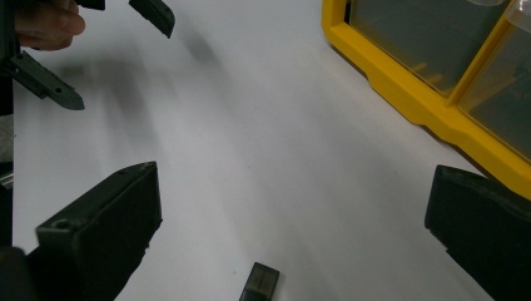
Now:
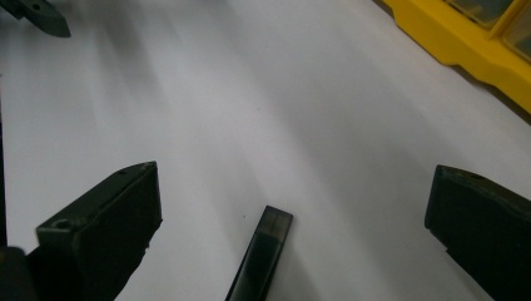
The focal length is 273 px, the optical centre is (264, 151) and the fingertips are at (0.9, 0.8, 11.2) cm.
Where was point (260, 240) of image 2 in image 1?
[249, 297]
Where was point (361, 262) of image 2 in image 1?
out of view
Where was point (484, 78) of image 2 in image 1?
[447, 139]
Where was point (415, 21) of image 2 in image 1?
[385, 86]
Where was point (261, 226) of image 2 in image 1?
[249, 283]
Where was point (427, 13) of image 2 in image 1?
[395, 80]
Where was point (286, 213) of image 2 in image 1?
[272, 270]
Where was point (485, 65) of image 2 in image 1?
[446, 129]
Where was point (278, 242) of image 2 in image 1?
[266, 299]
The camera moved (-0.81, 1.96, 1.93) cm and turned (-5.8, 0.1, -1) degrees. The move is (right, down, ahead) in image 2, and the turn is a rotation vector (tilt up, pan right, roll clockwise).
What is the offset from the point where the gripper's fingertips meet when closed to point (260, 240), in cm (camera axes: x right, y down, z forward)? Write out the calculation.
Same point in image 1: (249, 297)
Lens distortion: small
Corrected for the turn = (249, 297) rotated by (5.8, -0.1, 1) degrees = (247, 263)
Parallax in y = 263 - 240 = 23 px
Pixels from centre = 263 - 151 = 112 px
Depth = (focal length * move down - pixels from centre * move ahead) / parallax = (273 * 1.96 - 112 * 1.93) / 23 = (535.08 - 216.16) / 23 = 318.92 / 23 = 13.9 cm
Right of the camera = (x - centre x) * depth / focal length = (260 - 264) * 13.9 / 273 = -0.2 cm
Down from the camera = (y - centre y) * depth / focal length = (240 - 151) * 13.9 / 273 = 4.5 cm
From the fingertips = (right, down, depth) - fingertips = (-0.2, 4.5, 13.9) - (0.9, 0.8, 11.2) = (-1.1, 3.7, 2.7) cm
Between the fingers? no
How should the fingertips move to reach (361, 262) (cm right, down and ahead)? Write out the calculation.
Same point in image 1: out of view, so can't triangulate
Depth: about 13.6 cm
Right of the camera = (x - centre x) * depth / focal length = (361 - 264) * 13.6 / 273 = 4.8 cm
Down from the camera = (y - centre y) * depth / focal length = (262 - 151) * 13.6 / 273 = 5.5 cm
From the fingertips = (right, down, depth) - fingertips = (4.8, 5.5, 13.6) - (0.9, 0.8, 11.2) = (3.9, 4.7, 2.4) cm
Between the fingers? no
